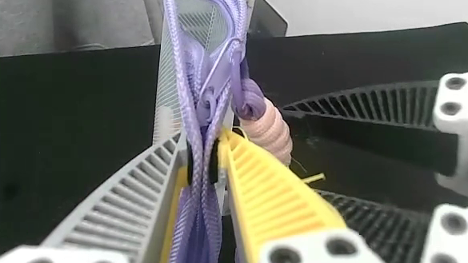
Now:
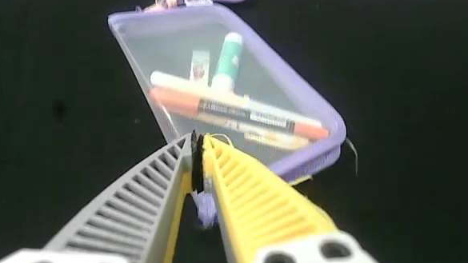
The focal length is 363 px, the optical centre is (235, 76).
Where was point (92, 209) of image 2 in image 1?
on the gripper
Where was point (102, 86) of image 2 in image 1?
[56, 160]
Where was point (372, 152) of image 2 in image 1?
hidden
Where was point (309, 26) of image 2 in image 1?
hidden
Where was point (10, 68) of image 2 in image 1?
out of view
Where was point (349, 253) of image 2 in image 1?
on the gripper
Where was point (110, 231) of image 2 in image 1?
on the gripper
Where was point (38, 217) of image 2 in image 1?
out of view
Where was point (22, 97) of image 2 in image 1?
out of view
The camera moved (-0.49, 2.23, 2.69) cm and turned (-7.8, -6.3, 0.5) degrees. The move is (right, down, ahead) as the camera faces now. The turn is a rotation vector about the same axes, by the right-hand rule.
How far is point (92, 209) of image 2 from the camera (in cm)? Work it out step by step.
Same point in image 1: it moves with the camera, so can't triangulate
Depth ≈ 8.8 cm
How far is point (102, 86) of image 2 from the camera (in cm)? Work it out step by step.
Same point in image 1: (56, 160)
Lens distortion: small
With the camera's turn undone = (56, 160) rotated by (7.8, 6.3, -0.5) degrees = (107, 108)
Parallax in y = 108 - 86 = 22 px
Pixels from centre = 108 - 76 = 32 px
Depth = (focal length · move down - pixels from centre · move ahead) / parallax = (363 · 2.23 - 32 · 2.69) / 22 = (809.49 - 86.08) / 22 = 723.41 / 22 = 32.9 cm
